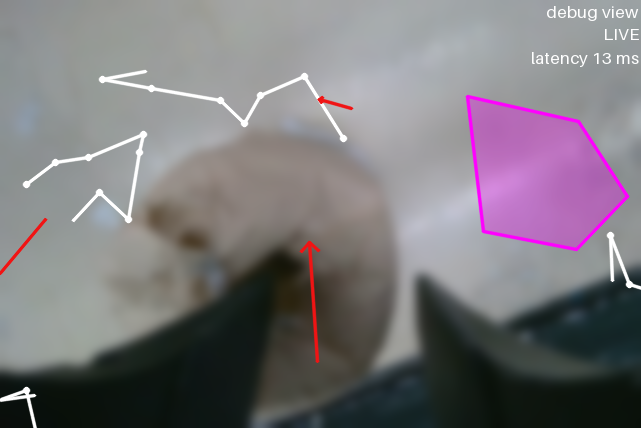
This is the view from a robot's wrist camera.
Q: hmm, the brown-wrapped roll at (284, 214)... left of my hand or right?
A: Left
